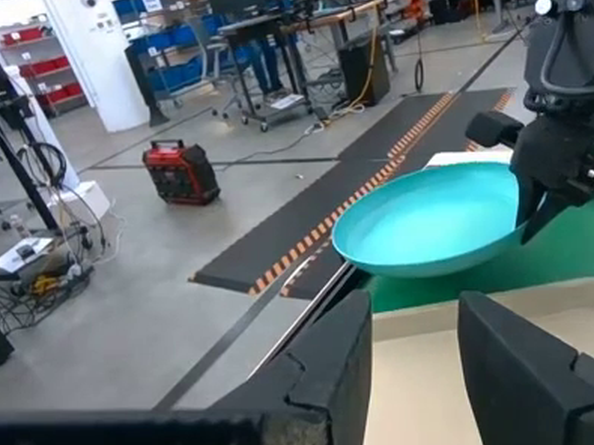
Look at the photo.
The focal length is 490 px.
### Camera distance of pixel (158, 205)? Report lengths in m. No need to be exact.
3.8 m.

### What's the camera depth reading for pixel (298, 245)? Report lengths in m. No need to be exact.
2.6 m.

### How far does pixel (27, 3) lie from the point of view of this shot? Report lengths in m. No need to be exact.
5.5 m.

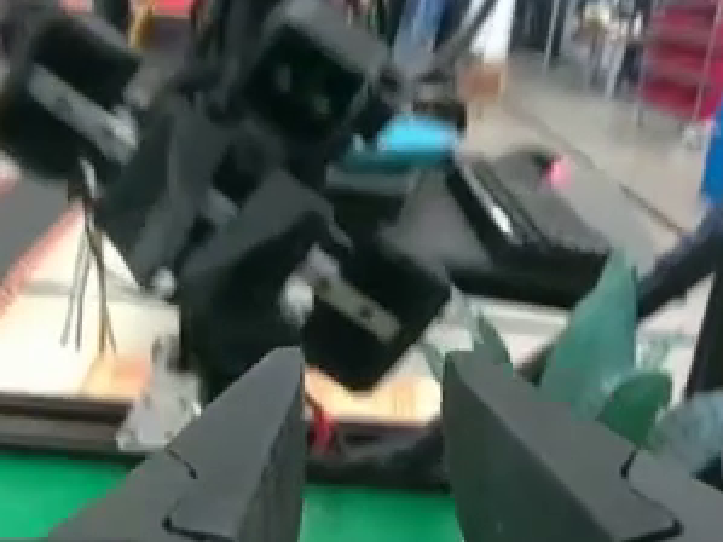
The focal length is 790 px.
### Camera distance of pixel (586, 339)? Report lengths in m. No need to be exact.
0.5 m.

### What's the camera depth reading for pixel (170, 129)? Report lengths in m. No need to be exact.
0.3 m.

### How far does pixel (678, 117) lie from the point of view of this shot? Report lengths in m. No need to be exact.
4.8 m.

